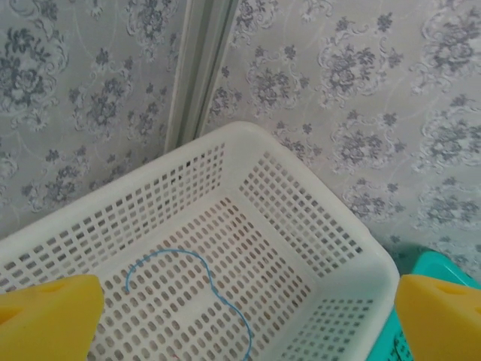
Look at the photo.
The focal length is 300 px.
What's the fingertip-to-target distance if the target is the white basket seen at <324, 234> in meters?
0.285 m
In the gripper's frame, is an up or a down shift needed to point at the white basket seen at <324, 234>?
down
